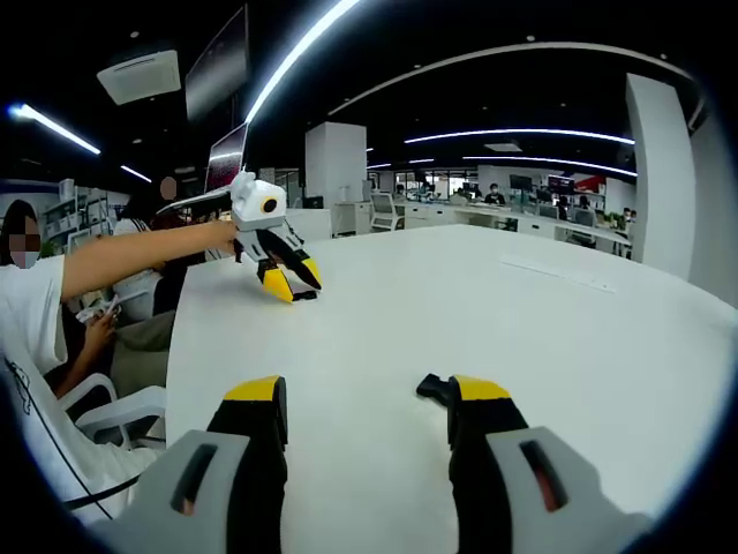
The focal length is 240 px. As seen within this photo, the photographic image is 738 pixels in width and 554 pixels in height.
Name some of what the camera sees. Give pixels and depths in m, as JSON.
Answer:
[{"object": "table", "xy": [554, 312], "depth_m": 0.288}]

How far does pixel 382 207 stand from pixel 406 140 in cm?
282.3

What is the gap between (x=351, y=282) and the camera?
41.3 cm

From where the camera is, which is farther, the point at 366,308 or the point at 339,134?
the point at 339,134

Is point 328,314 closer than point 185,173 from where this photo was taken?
Yes

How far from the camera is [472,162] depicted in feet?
16.154

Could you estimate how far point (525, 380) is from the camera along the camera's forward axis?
0.163 m

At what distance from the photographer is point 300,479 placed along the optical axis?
0.093 meters

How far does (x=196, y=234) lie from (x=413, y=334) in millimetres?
361

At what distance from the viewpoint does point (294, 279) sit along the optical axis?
1.327ft

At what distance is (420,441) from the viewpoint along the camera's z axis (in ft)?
0.398

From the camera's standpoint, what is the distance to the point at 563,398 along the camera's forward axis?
0.132 m

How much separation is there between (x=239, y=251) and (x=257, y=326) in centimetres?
16.5

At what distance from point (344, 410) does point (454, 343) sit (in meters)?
0.133

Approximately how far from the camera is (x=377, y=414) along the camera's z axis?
0.473ft

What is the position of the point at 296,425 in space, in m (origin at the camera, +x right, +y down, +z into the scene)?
(-0.046, 0.093, 0.131)

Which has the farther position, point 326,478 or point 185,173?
point 185,173

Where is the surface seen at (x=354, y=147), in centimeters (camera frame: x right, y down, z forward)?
(-29.8, -281.7, 465.5)
